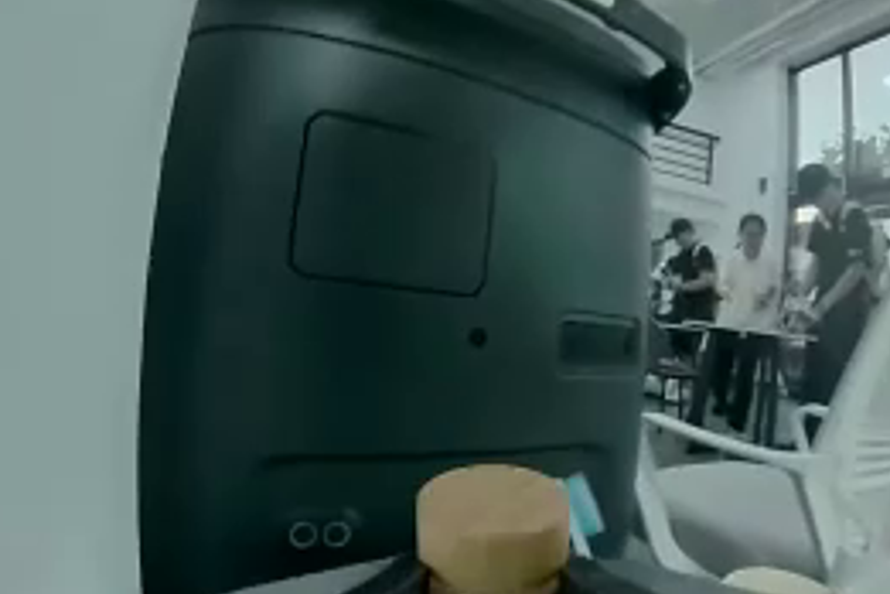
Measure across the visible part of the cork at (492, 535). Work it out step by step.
Physical size: about 3.1 cm
Opposite edges: (417, 535), (567, 535)
Size in pixels = 567 - 417 = 150 px
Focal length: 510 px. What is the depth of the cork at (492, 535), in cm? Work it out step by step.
Depth = focal length * physical size / size in pixels = 510 * 3.1 / 150 = 10.5 cm
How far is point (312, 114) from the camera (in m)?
0.356
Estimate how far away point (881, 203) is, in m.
4.773
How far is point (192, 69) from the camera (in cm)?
34.0
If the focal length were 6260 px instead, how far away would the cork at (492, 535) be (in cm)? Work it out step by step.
Depth = focal length * physical size / size in pixels = 6260 * 3.1 / 150 = 129.4 cm
